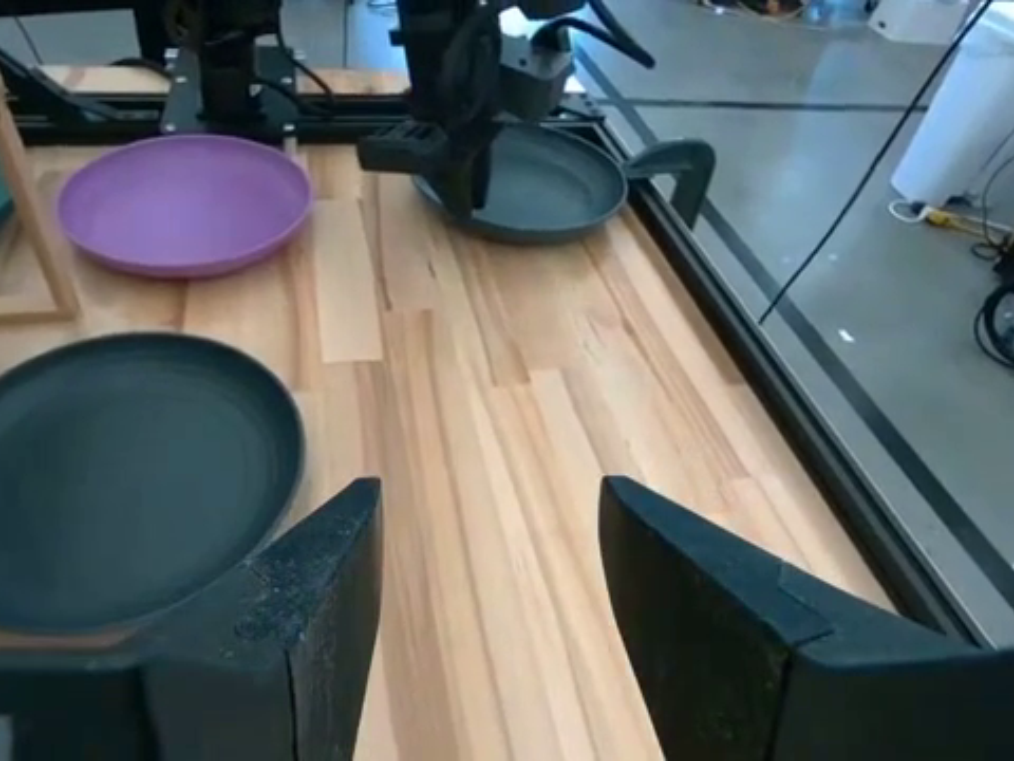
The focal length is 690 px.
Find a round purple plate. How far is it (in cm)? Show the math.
Location: (189, 203)
Endpoints: (58, 207), (309, 207)
Apparent size = 309 − 58 = 251 px
Real size ≈ 19.3 cm
Distance = focal length × real size / apparent size = 690 × 19.3 / 251 = 53.1 cm
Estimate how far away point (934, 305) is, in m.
2.098
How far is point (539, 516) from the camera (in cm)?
38.9
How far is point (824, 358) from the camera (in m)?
1.870
